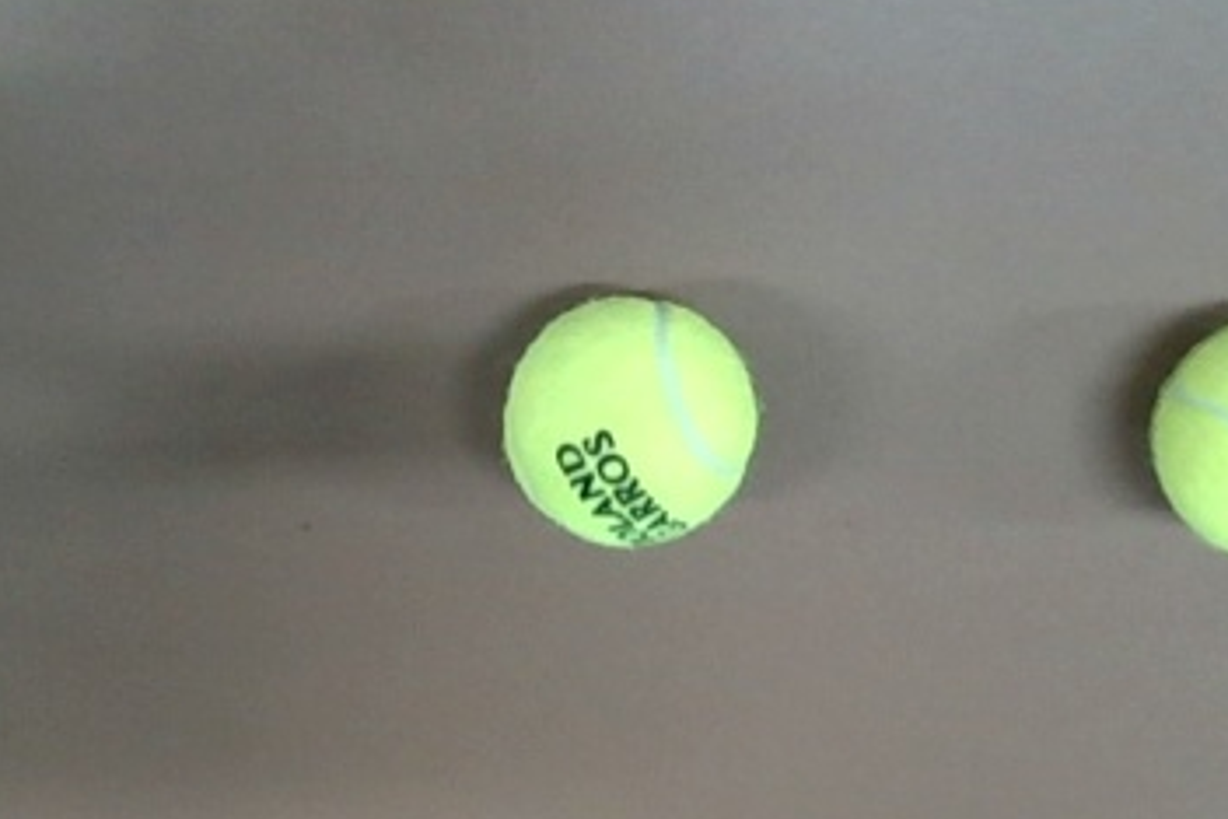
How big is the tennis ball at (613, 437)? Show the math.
Actual size ≈ 6.6 cm
Endpoints: (541, 510), (719, 331)
Size in the image = √((719 - 541)² + (510 - 331)²) = 252 px
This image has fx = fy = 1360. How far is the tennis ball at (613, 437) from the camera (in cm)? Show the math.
Depth = focal length × actual size / size in the image = 1360 × 6.6 / 252 = 35.6 cm
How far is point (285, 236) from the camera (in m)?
0.388
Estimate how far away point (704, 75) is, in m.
0.366
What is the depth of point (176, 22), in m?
0.365
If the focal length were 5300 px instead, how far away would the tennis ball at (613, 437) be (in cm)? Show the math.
Depth = focal length × actual size / size in the image = 5300 × 6.6 / 252 = 138.8 cm
